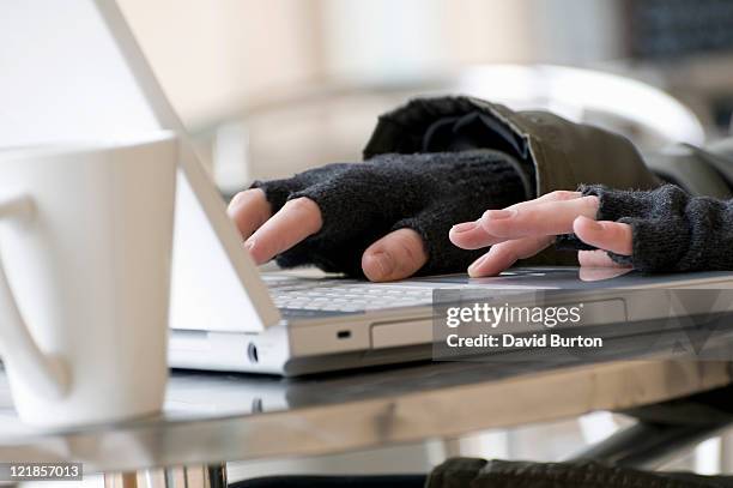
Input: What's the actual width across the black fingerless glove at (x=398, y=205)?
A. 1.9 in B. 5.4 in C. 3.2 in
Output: C
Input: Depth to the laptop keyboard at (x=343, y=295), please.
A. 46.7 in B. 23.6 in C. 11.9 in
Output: A
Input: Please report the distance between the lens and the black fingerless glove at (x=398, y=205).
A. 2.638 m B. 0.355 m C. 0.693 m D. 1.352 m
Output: D
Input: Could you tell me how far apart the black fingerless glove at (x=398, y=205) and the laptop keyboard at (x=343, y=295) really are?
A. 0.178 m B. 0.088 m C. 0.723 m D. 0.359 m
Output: A
